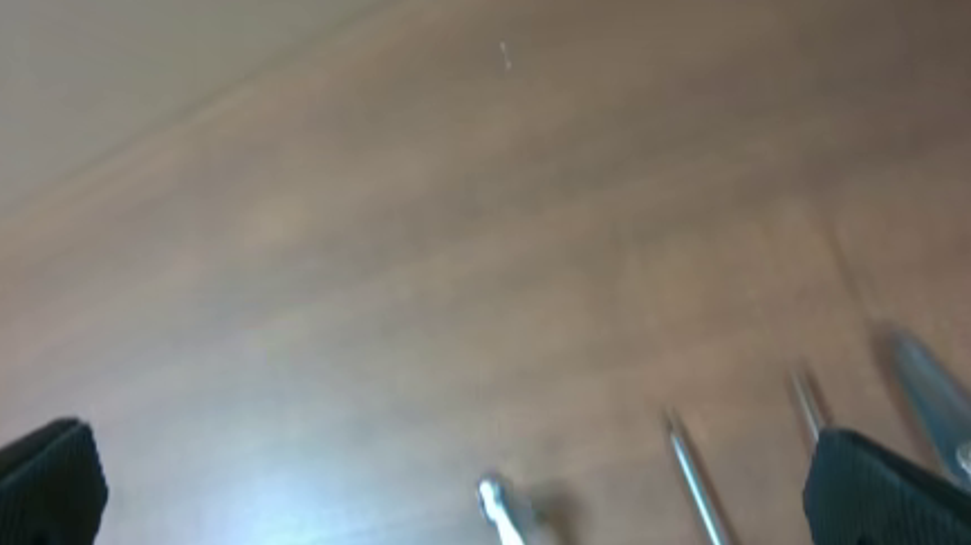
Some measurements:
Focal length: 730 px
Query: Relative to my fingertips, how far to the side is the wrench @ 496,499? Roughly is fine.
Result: right by 2 cm
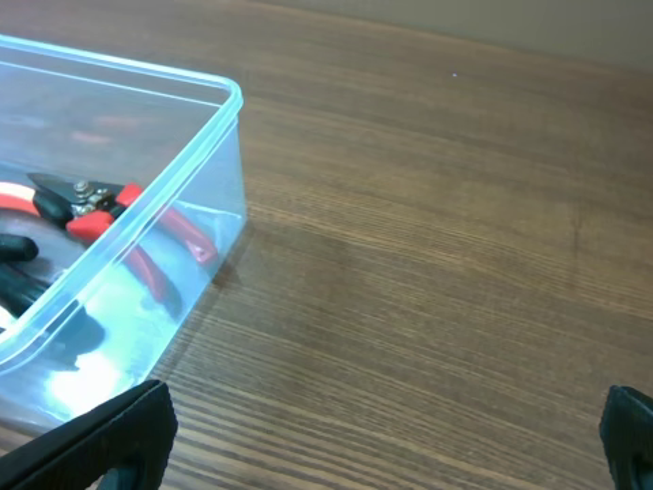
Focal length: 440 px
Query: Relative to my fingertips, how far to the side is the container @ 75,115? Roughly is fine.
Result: left by 20 cm
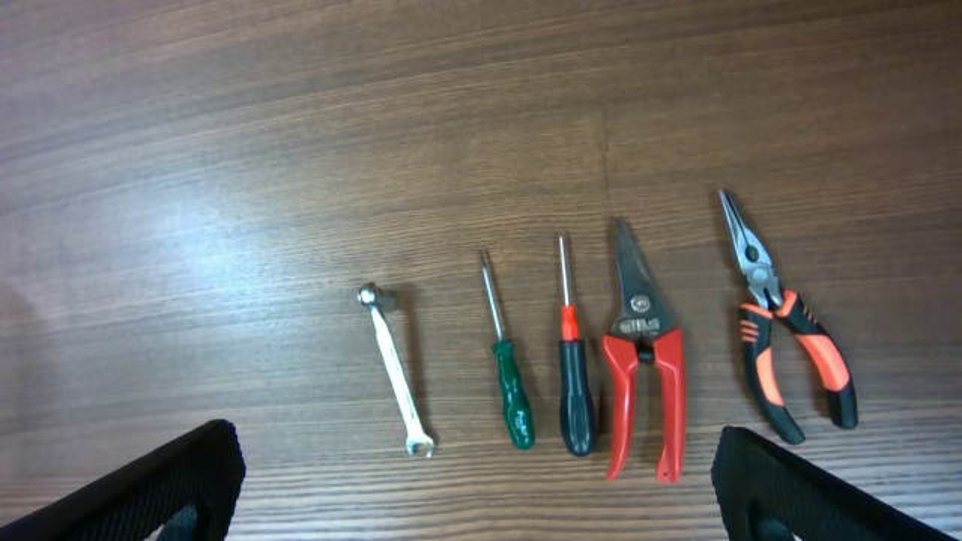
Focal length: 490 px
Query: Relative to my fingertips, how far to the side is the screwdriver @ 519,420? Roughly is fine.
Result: right by 3 cm
